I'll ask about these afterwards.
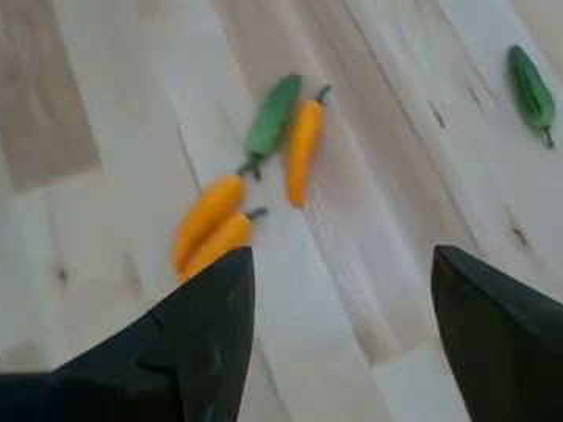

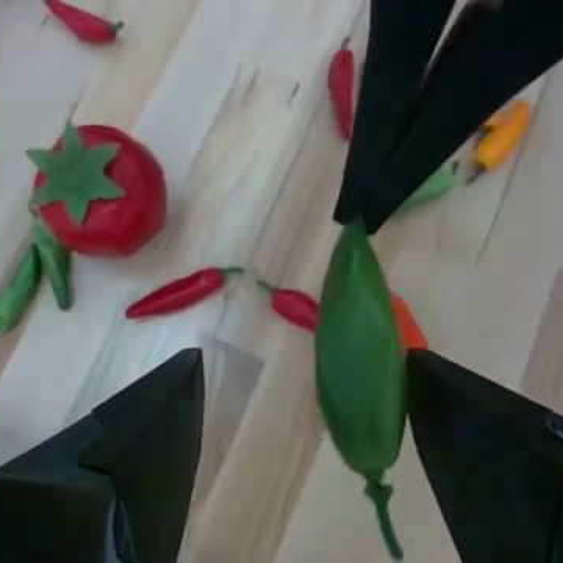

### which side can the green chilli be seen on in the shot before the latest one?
Right

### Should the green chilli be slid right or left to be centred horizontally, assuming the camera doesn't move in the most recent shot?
Right

